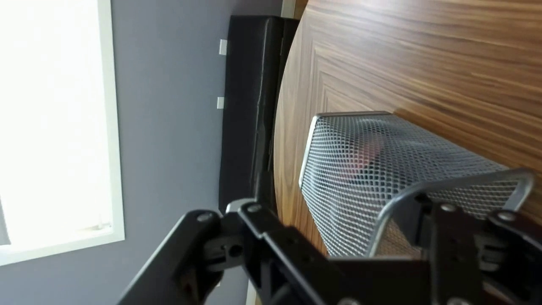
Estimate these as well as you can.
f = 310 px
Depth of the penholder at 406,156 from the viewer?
Estimated at 6.9 inches.
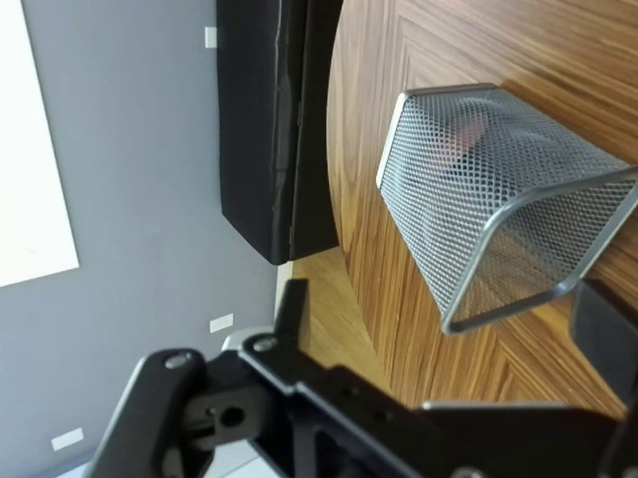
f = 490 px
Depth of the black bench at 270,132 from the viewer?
Estimated at 67.2 inches.
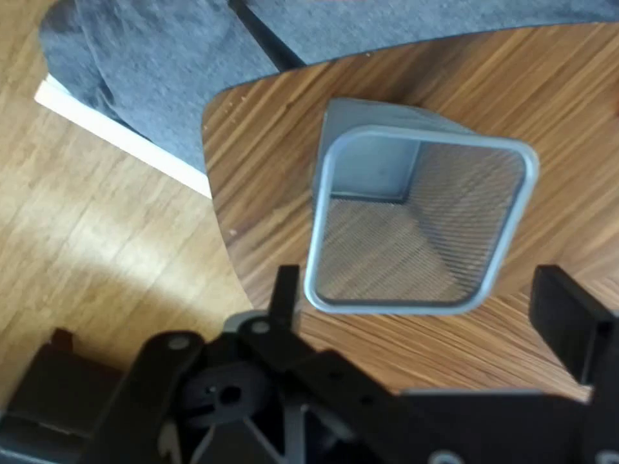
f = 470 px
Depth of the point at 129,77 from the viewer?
Estimated at 29.7 inches.
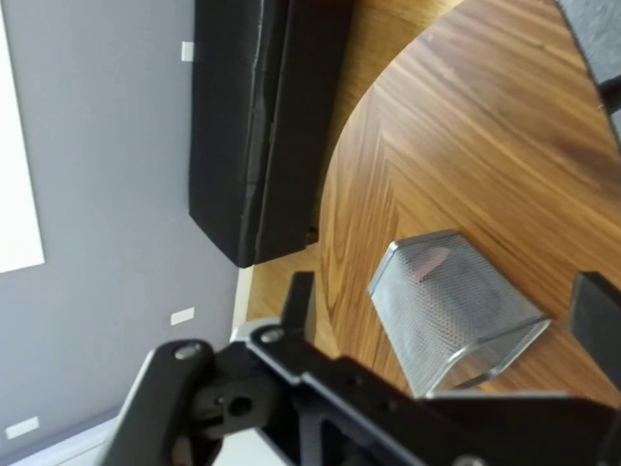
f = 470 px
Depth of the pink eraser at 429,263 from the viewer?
Estimated at 14.3 inches.
